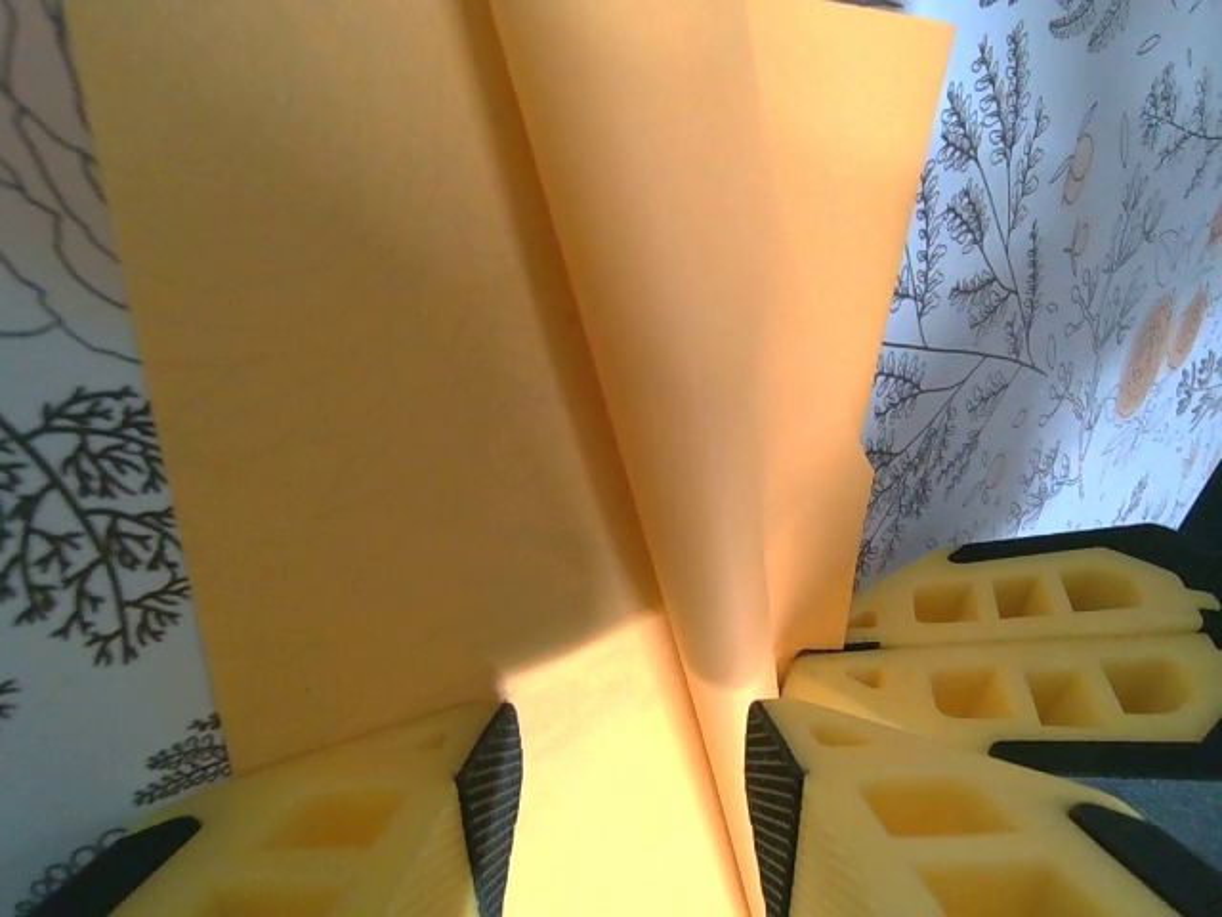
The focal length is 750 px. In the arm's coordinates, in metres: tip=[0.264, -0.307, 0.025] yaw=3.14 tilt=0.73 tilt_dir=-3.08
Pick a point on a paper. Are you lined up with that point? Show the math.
Paper: at (442, 344)
Going straight down, the gripper lands at: (578, 689)
Gap right in the picture ≈ -0.015 m
Gap up in the picture ≈ 0.051 m
Picture right, in the arm's axes = (cos(yaw), sin(yaw)) = (cos(3.14), sin(3.14)) = (-1.000, 0.002)
Picture up, in the arm's axes = (-sin(yaw), cos(yaw)) = (-0.002, -1.000)
Move = gap right · picture right + gap up · picture up = -0.015 · (-1.000, 0.002) + 0.051 · (-0.002, -1.000) = (0.015, -0.051) m
Goal = tip + move = (0.264, -0.307) + (0.015, -0.051) = (0.279, -0.358) m
Distance to move = √(0.015² + (-0.051)²) = 0.053 m
Lined up (within 0.02 m)? 0.053 ≥ 0.02, so no
